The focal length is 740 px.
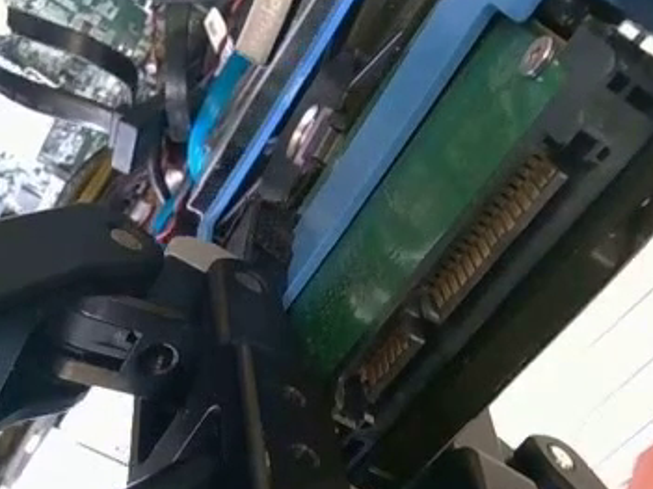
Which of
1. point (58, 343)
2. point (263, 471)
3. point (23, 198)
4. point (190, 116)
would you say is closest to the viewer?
point (263, 471)

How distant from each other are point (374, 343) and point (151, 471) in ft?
0.119

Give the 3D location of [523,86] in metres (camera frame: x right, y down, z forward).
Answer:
(0.025, -0.020, 0.098)

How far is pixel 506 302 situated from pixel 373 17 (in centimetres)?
8.3

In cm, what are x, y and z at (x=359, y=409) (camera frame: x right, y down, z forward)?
(0.5, 2.4, 10.7)

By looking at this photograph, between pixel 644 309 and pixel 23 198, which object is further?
pixel 644 309

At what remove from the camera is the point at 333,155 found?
0.143 meters

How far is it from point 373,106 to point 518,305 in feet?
0.165

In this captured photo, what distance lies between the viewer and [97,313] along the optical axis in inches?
3.83

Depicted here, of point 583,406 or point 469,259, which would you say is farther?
point 583,406

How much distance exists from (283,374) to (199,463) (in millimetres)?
17

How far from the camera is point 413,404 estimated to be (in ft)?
0.344

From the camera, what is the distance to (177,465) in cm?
8.1

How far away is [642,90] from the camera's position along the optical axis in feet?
0.284

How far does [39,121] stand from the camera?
13.76 inches

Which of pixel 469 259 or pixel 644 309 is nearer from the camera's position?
pixel 469 259

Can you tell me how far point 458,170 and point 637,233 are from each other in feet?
0.082

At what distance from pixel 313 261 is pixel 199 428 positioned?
4.2cm

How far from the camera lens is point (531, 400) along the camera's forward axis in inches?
18.70

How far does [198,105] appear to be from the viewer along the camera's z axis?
267mm

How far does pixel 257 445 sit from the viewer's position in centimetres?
7.8

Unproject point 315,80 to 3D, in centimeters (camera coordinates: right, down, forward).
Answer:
(-0.3, -3.6, 16.6)

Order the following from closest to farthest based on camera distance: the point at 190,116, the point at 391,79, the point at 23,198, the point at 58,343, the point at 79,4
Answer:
the point at 58,343, the point at 391,79, the point at 190,116, the point at 79,4, the point at 23,198
